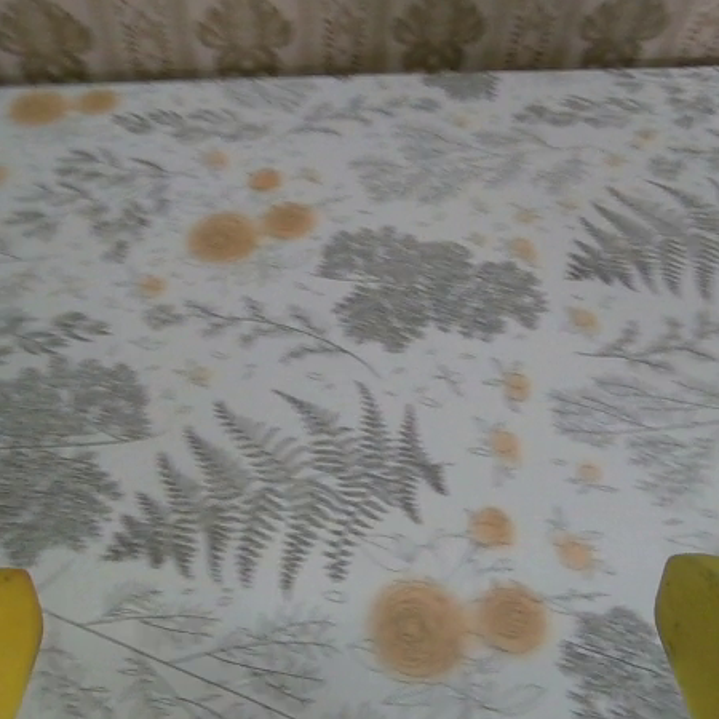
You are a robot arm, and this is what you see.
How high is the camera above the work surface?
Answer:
28.0 centimetres.
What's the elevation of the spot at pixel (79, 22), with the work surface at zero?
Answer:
3.6 centimetres.
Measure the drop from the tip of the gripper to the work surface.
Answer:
18.3 centimetres.
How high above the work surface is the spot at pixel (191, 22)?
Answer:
3.4 centimetres.
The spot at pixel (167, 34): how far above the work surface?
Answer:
2.5 centimetres.
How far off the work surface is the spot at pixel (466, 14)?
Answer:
3.5 centimetres.
